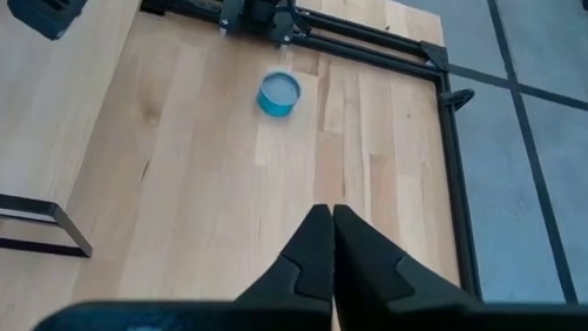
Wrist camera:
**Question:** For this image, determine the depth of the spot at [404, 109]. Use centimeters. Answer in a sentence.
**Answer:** The spot at [404, 109] appears at a camera distance of 69.4 centimeters.

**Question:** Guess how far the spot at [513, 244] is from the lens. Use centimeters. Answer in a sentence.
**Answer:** The camera is separated from the spot at [513, 244] by 176.7 centimeters.

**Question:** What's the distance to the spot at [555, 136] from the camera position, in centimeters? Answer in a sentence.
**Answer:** In this image, the depth of the spot at [555, 136] is roughly 218.9 centimeters.

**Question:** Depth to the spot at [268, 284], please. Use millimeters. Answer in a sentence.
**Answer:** From the viewpoint of this photo, the spot at [268, 284] is 62 millimeters away.

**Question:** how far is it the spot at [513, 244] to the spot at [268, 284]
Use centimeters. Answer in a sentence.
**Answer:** A string stretched from the spot at [513, 244] to the spot at [268, 284] would measure 202.3 centimeters.

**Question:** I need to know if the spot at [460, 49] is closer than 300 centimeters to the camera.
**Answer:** yep

